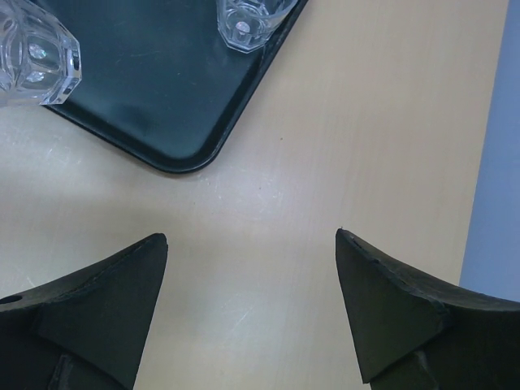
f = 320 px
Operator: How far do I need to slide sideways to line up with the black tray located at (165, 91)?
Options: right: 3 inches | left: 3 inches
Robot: left: 3 inches
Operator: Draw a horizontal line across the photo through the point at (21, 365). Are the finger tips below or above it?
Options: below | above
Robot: above
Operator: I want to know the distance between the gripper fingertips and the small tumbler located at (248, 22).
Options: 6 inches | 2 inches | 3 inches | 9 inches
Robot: 9 inches
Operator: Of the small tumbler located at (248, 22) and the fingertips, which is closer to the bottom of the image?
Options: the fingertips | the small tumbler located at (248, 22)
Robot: the fingertips
